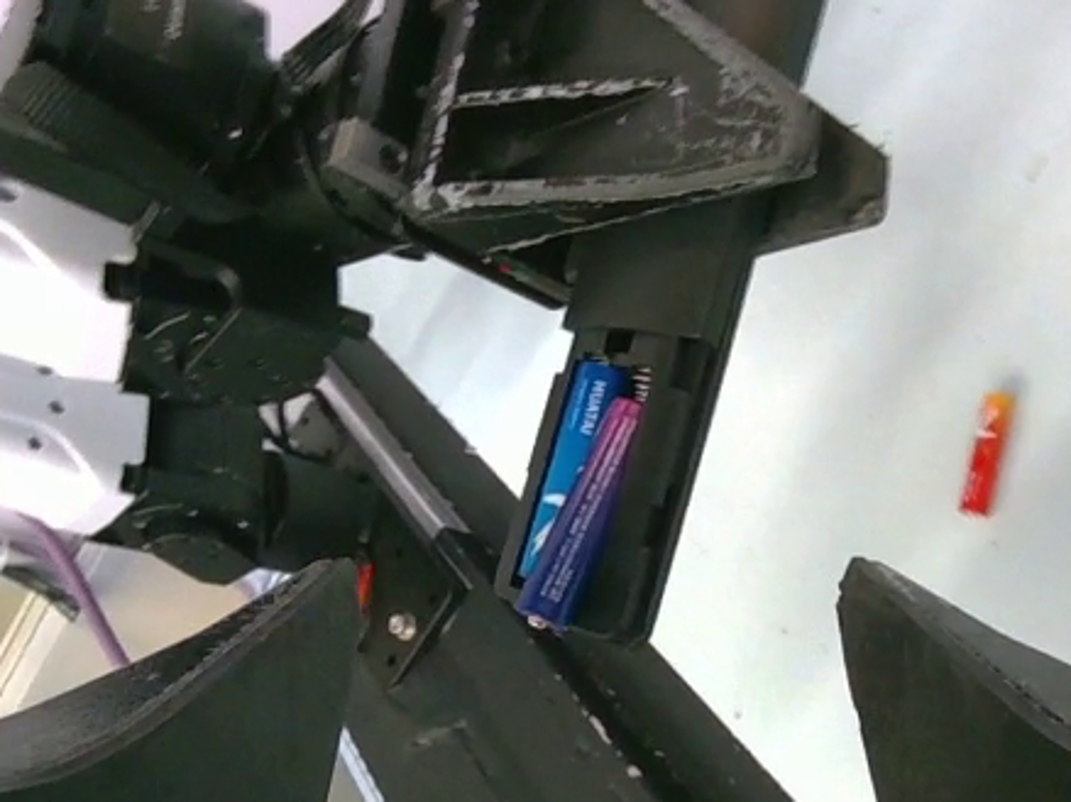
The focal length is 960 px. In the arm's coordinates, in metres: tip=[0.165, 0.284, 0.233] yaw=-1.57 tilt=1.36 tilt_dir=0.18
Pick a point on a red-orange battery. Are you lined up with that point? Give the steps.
Red-orange battery: pixel (989, 451)
Where the gripper would land, going straight down: (670, 606)
Gap right in the image ≈ 0.006 m
Gap up in the image ≈ 0.090 m
Image right, in the arm's axes = (cos(yaw), sin(yaw)) = (cos(-1.57), sin(-1.57)) = (0.001, -1.000)
Image up, in the arm's axes = (-sin(yaw), cos(yaw)) = (1.000, 0.001)
Move = gap right × image right + gap up × image up = 0.006 × (0.001, -1.000) + 0.090 × (1.000, 0.001) = (0.090, -0.006) m
Target = tip + move = (0.165, 0.284) + (0.090, -0.006) = (0.255, 0.278) m
Length of the move = √(0.090² + (-0.006)²) = 0.090 m
Lined up (within 0.02 m)? 0.090 ≥ 0.02, so no
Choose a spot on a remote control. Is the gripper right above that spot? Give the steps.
Remote control: pixel (705, 345)
Where the gripper would land, going straight down: (670, 606)
Gap right in the image ≈ 0.014 m
Gap up in the image ≈ 0.043 m
Image right, in the arm's axes = (cos(yaw), sin(yaw)) = (cos(-1.57), sin(-1.57)) = (0.001, -1.000)
Image up, in the arm's axes = (-sin(yaw), cos(yaw)) = (1.000, 0.001)
Move = gap right × image right + gap up × image up = 0.014 × (0.001, -1.000) + 0.043 × (1.000, 0.001) = (0.043, -0.014) m
Target = tip + move = (0.165, 0.284) + (0.043, -0.014) = (0.208, 0.270) m
Length of the move = √(0.043² + (-0.014)²) = 0.045 m
Lined up (within 0.02 m)? 0.045 ≥ 0.02, so no
